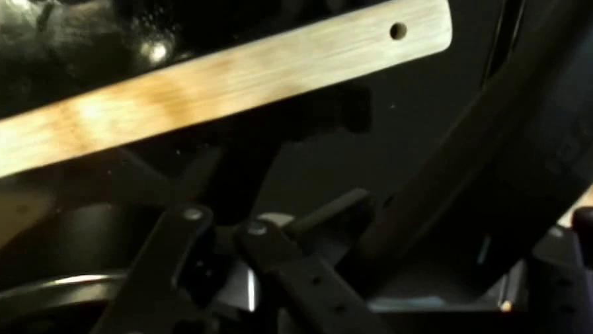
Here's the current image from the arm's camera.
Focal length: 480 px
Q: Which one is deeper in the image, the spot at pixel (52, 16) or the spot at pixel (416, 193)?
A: the spot at pixel (52, 16)
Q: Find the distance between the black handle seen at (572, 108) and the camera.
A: 8.9 centimeters
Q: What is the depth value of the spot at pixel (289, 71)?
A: 18.3 centimeters
